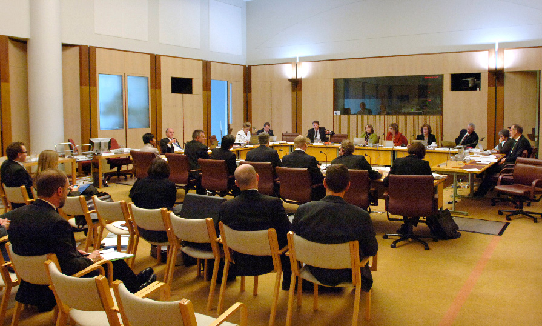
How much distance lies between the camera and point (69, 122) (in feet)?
34.8

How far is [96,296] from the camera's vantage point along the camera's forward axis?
2490 mm

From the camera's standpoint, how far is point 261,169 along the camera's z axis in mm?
6770

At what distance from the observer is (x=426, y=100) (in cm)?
1209

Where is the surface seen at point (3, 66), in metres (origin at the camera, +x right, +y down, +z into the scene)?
(-5.54, -1.99, 9.42)

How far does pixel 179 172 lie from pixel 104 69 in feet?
15.6

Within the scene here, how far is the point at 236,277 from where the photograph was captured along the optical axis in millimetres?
4410

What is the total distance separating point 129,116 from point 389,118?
6982mm

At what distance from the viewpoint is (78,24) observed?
10.4 metres

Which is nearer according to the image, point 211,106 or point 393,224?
point 393,224

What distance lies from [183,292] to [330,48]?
1092 centimetres

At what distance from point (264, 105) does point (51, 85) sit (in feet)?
22.3

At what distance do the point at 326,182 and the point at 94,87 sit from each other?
884 cm

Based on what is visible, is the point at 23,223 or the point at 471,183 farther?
the point at 471,183

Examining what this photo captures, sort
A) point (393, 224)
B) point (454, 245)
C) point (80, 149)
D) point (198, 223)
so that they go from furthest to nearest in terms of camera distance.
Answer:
point (80, 149), point (393, 224), point (454, 245), point (198, 223)

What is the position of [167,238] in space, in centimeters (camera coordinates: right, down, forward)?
(-97, 71, 427)

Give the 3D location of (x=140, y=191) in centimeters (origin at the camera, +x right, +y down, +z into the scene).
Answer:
(-129, 28, 452)

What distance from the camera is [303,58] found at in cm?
1419

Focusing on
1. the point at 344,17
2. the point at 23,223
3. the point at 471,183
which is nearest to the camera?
the point at 23,223

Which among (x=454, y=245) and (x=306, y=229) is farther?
(x=454, y=245)

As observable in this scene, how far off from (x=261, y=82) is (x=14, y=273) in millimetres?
12066

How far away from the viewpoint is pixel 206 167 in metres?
7.14

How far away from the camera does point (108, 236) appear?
577 cm
